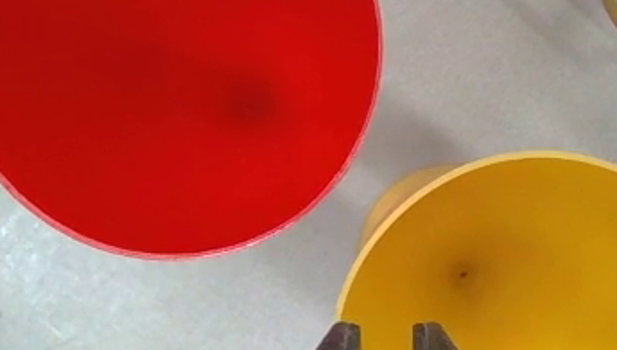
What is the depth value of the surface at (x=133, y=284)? Estimated at 323 millimetres.
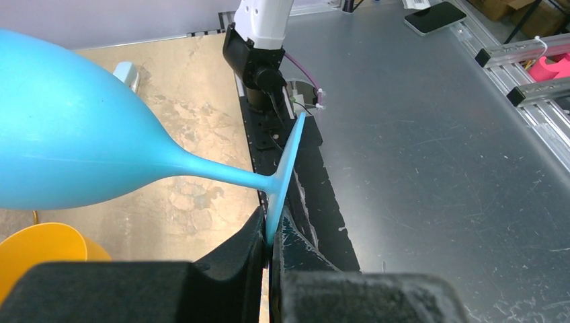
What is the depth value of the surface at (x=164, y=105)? Estimated at 533 millimetres.
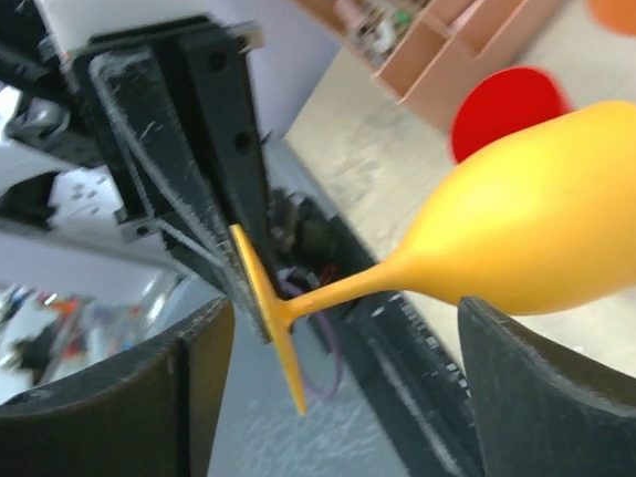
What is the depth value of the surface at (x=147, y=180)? Estimated at 209 millimetres.
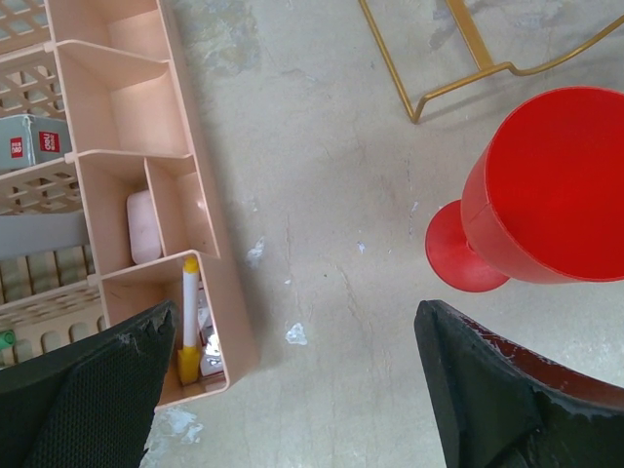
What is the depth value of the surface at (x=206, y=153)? Estimated at 350 millimetres.
